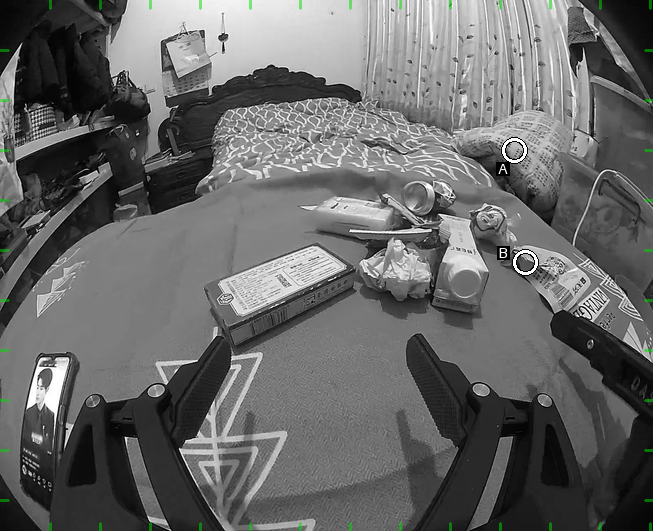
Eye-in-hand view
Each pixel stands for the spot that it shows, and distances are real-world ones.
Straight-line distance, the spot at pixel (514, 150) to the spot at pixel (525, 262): fifty-five centimetres.
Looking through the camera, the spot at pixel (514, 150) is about fifty-one centimetres away.
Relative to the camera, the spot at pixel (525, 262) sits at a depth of twenty-four centimetres.
